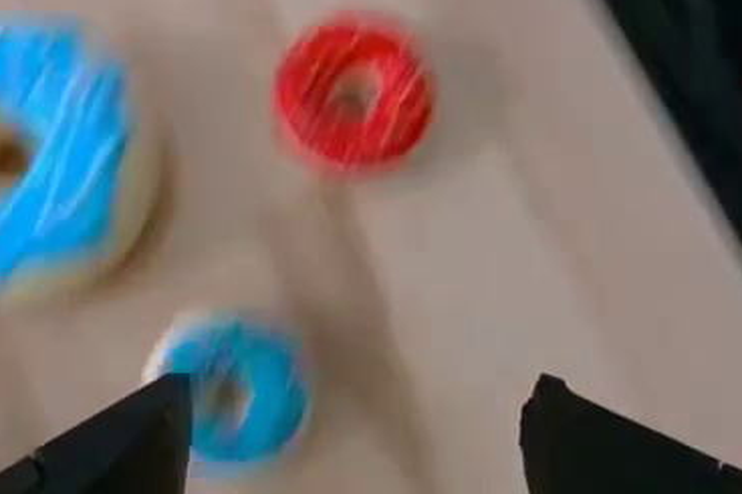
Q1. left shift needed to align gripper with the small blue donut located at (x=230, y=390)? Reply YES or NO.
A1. YES.

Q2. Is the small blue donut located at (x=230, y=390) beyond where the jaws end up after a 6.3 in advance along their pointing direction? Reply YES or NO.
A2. NO.

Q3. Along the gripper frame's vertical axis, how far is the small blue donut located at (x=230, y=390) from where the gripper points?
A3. 1.3 in down.

